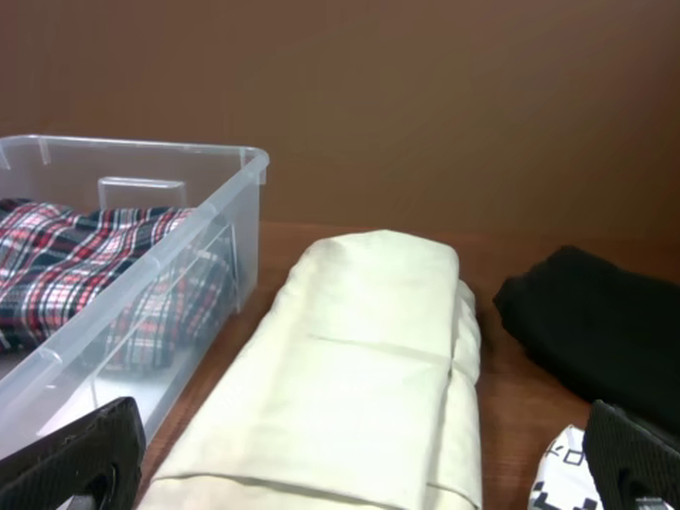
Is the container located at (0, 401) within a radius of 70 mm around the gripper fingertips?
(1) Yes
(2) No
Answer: 2
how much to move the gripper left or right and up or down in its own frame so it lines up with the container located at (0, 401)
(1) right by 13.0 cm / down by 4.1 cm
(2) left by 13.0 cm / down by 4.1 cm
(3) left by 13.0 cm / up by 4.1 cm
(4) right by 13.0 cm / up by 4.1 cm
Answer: 2
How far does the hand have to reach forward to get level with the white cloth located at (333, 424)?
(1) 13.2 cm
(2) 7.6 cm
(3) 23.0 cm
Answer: 1
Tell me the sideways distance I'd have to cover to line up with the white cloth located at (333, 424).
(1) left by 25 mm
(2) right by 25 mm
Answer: 1
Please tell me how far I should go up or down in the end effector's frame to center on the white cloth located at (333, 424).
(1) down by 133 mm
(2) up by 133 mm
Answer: 1
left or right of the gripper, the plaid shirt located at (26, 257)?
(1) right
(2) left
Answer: 2
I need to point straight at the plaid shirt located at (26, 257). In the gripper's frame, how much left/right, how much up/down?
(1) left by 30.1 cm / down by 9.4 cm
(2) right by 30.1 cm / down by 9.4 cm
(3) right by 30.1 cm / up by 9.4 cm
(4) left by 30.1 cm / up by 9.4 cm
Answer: 1
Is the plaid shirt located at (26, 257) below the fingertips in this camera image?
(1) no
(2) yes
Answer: 1
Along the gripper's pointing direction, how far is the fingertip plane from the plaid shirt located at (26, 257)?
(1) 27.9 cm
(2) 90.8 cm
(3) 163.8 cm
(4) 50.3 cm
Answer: 1
